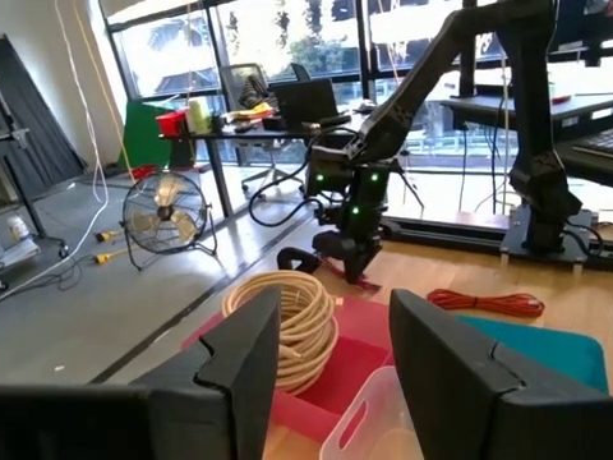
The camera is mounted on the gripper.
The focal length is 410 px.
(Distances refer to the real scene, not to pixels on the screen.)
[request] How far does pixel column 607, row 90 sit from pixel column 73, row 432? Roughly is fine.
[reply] ~5 ft
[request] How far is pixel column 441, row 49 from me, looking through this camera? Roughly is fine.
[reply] Roughly 2 ft.
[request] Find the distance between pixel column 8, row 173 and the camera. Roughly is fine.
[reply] Pixel column 8, row 173 sits about 10 ft away.
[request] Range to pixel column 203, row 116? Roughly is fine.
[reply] The camera is 9 ft from pixel column 203, row 116.
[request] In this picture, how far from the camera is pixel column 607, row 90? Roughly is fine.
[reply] Looks like 4 ft.
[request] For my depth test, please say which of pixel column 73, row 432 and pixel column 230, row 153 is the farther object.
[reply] I'd go with pixel column 230, row 153.
